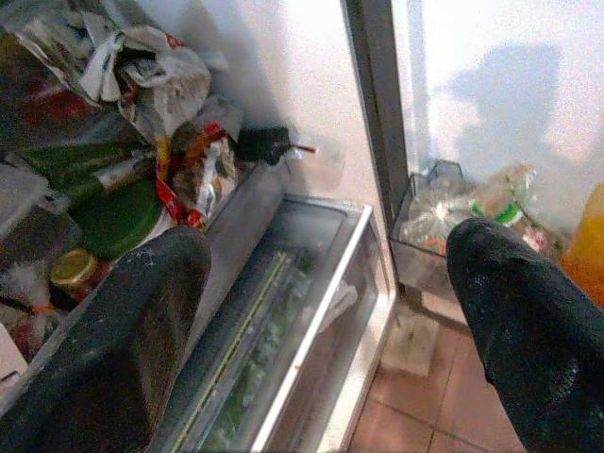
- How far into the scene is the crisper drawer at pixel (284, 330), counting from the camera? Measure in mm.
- roughly 482mm
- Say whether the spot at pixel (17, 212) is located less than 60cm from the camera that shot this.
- yes
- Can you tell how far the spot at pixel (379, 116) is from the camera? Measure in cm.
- roughly 39.8cm
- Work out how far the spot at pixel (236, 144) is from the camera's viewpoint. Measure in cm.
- roughly 45.7cm
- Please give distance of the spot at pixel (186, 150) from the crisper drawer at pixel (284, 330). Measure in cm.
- roughly 24.8cm
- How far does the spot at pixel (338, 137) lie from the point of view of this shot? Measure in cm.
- roughly 44.9cm
